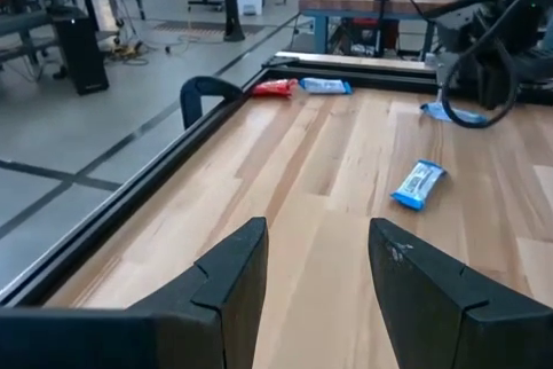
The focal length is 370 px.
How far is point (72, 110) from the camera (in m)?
2.783
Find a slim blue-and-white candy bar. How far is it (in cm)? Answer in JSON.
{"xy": [412, 193], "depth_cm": 38.4}
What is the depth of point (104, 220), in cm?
34.3
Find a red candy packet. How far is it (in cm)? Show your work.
Location: (279, 87)
Opposite edges: (255, 88), (293, 88)
Size in pixels = 293 - 255 = 38 px
Real size ≈ 6.5 cm
Distance = focal length · real size / size in pixels = 370 · 6.5 / 38 = 63.3 cm
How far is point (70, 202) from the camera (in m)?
1.832
